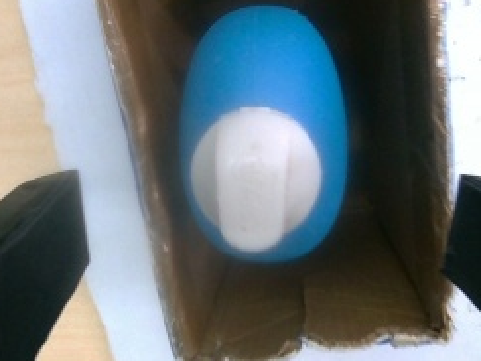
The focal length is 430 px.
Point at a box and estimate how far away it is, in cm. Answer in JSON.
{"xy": [363, 292], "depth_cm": 16.6}
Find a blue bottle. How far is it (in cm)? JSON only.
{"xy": [261, 121], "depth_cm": 11.7}
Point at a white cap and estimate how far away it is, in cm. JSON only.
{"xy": [255, 162], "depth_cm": 11.6}
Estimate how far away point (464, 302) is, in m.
0.30
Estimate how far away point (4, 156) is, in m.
0.35
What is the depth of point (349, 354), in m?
0.32
